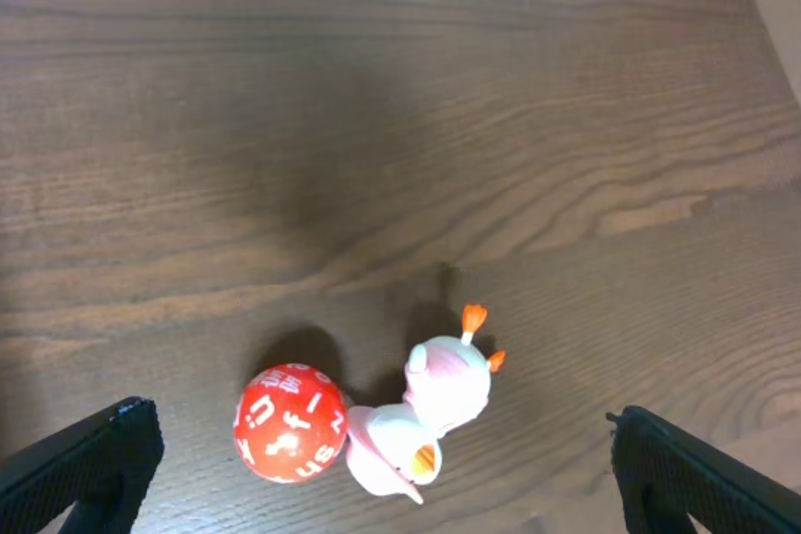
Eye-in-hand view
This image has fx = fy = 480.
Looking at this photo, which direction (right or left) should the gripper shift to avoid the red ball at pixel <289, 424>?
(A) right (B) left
(A) right
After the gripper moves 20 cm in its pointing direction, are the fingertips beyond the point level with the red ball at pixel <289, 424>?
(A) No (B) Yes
(B) Yes
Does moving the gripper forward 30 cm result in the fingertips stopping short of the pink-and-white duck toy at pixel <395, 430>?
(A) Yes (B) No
(B) No
